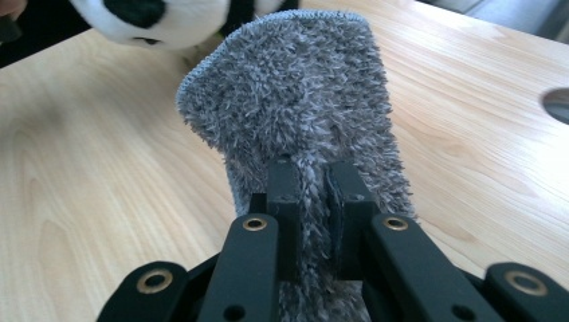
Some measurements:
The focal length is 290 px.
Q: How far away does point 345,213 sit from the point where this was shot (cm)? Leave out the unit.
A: 7.8
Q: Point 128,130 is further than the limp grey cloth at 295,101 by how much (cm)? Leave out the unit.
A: 18.4
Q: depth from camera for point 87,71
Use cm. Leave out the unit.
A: 37.5
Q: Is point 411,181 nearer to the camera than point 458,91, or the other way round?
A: point 411,181
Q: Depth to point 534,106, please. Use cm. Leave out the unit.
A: 24.5
